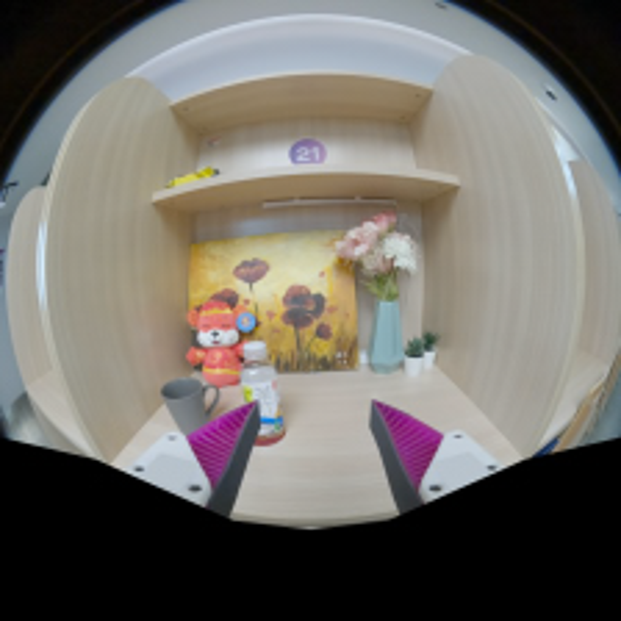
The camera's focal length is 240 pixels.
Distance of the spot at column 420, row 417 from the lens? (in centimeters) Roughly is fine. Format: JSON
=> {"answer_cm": 43}
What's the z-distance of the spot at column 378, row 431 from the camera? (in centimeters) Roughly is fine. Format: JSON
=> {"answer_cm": 13}
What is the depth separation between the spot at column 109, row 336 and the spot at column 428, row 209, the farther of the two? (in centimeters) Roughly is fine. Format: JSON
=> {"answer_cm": 29}
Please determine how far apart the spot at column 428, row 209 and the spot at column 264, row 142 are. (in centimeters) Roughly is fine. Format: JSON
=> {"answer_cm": 57}
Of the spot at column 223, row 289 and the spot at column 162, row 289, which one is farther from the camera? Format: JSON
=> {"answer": "spot at column 223, row 289"}
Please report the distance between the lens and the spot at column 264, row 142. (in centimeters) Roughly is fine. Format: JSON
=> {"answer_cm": 65}
